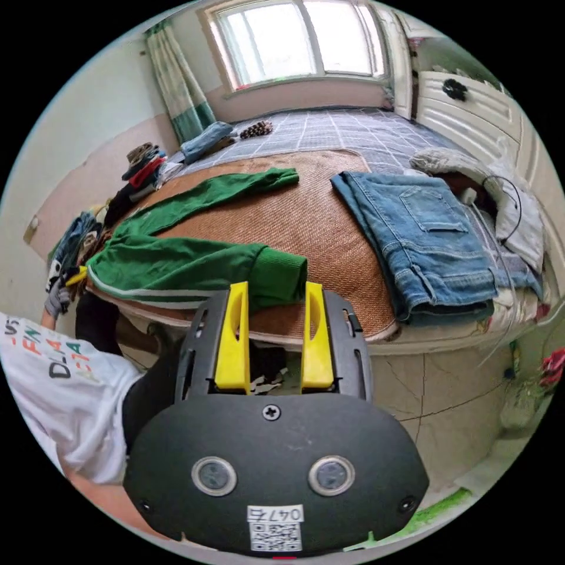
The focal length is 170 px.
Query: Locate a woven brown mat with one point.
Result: (318, 217)
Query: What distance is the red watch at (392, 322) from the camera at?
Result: not visible
